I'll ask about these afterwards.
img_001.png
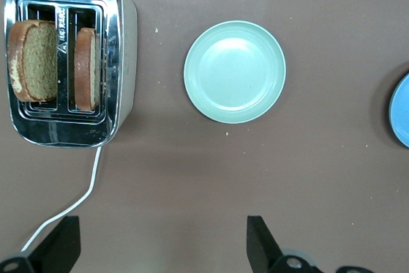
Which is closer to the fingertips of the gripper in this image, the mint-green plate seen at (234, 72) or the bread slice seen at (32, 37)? bread slice
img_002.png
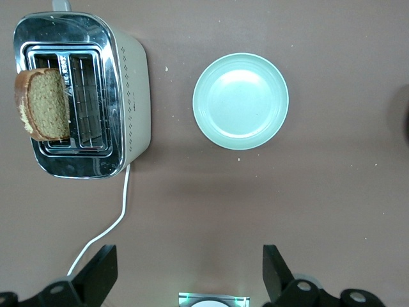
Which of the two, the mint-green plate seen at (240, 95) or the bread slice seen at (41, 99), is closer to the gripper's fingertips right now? bread slice
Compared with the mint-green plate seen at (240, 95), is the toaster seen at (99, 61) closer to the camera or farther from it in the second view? closer
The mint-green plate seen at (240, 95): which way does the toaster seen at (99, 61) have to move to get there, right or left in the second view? right
